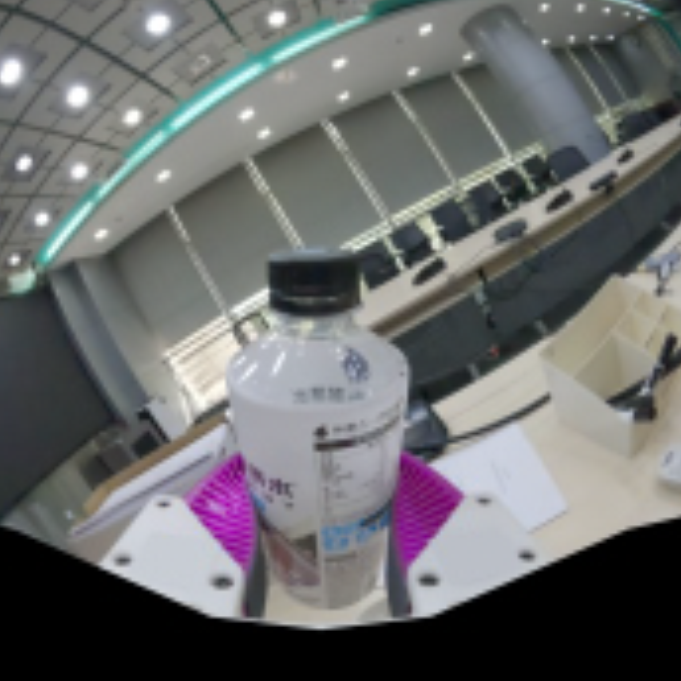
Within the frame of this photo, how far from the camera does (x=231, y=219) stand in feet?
15.813

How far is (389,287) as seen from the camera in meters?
2.281

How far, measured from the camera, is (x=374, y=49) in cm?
290.0

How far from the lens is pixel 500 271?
155.1 cm

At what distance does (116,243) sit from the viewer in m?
4.465

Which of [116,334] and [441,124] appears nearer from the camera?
[116,334]

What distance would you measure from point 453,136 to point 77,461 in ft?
23.802

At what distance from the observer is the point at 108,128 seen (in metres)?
1.928

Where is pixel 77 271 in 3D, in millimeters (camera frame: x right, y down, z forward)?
(-3705, -909, 3753)

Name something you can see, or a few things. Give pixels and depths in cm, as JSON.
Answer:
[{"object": "ceiling", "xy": [156, 53], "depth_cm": 143.7}]

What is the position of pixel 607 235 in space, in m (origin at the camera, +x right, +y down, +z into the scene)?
(1.855, -0.666, 1.738)

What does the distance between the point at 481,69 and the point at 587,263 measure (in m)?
5.545

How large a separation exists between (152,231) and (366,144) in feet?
12.065

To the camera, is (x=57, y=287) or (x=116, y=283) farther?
(x=116, y=283)

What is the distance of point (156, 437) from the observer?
364.8cm

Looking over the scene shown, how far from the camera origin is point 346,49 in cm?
268.7

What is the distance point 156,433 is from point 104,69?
3839mm
